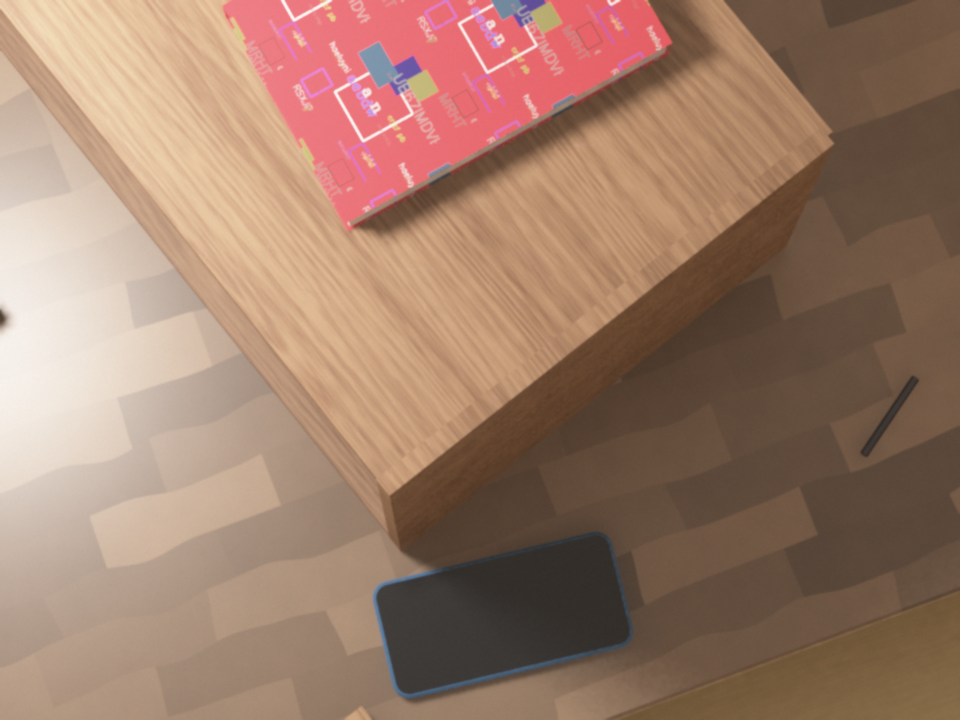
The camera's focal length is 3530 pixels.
How much jaw opening does the phone require?
0.07 m

How long is the phone?
0.14 m

Work out how far the phone at (502, 615) is from the driver bit at (889, 416).
0.26 m

